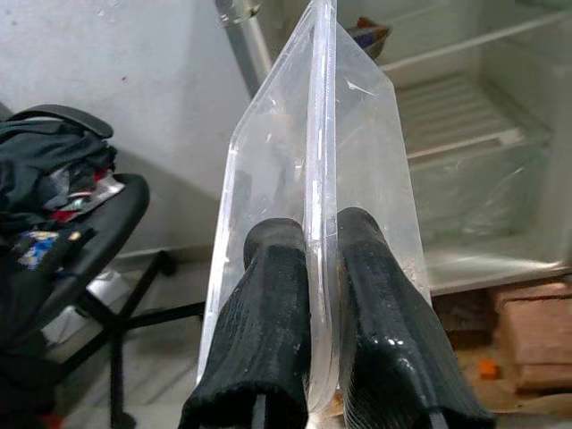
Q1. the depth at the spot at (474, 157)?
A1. Somewhere near 60.5 cm.

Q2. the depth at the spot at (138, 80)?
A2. Somewhere near 93.8 cm.

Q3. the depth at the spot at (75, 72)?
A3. Somewhere near 94.2 cm.

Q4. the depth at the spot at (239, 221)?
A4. Somewhere near 18.7 cm.

